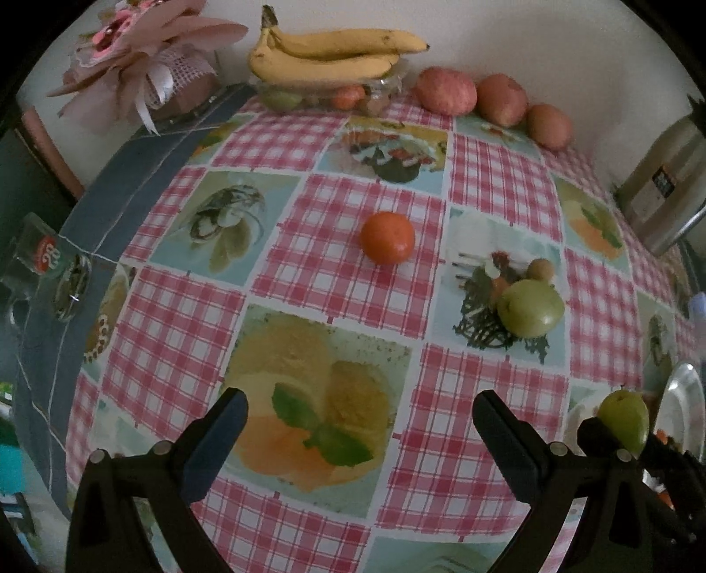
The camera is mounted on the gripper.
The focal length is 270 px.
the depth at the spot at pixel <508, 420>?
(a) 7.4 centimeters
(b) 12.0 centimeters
a
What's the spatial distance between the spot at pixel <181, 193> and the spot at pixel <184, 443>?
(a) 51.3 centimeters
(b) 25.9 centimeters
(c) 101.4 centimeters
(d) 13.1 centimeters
b
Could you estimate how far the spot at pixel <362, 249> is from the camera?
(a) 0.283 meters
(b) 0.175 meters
b
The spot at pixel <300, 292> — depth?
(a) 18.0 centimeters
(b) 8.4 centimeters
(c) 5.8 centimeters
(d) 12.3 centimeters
a
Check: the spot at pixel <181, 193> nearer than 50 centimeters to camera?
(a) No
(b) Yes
b
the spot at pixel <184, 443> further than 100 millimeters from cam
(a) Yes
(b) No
b
